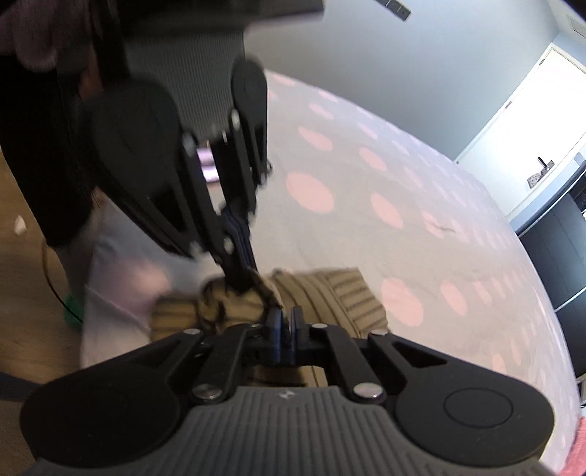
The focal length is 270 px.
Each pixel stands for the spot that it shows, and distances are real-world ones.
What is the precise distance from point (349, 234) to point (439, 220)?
1.206 feet

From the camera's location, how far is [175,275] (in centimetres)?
24.3

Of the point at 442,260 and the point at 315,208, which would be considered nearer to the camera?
the point at 315,208

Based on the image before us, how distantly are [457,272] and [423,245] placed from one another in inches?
4.54

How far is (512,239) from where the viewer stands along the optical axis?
1.06 meters

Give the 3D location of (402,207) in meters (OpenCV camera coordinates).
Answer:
(0.237, -0.093, 0.564)

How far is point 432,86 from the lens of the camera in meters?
1.55

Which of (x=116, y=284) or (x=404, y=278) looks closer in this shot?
(x=116, y=284)

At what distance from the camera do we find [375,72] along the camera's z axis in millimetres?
1427

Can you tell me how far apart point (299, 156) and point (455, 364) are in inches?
18.56

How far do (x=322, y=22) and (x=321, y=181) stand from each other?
1.29m

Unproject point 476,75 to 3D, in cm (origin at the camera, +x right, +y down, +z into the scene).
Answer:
(142.0, -135.2, 145.6)

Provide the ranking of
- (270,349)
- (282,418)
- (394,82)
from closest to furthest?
(282,418), (270,349), (394,82)

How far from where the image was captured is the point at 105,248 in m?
0.22

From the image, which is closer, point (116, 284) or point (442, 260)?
point (116, 284)

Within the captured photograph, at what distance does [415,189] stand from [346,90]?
1.21 m

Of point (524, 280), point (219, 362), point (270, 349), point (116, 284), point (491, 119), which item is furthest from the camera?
point (491, 119)

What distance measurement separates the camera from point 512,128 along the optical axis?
1688 mm

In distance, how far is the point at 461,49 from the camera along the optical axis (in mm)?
1268

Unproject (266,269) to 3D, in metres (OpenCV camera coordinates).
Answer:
(-0.030, 0.022, 0.304)

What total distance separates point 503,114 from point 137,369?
2883 mm

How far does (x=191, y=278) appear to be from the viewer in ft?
0.82

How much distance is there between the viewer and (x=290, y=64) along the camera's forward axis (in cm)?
131.2
